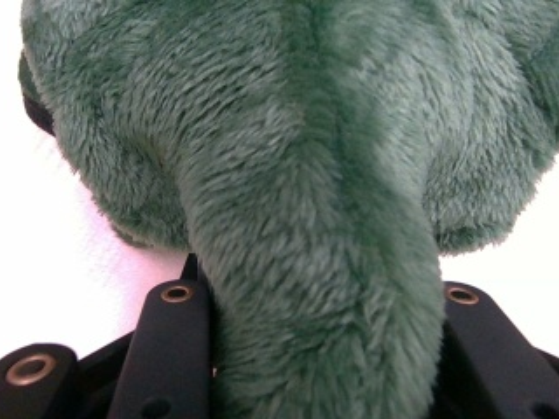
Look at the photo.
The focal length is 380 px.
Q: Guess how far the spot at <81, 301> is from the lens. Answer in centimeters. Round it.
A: 15 cm
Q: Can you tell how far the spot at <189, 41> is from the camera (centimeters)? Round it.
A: 7 cm
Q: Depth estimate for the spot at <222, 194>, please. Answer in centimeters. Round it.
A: 7 cm
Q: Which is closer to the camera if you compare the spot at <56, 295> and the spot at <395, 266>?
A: the spot at <395, 266>
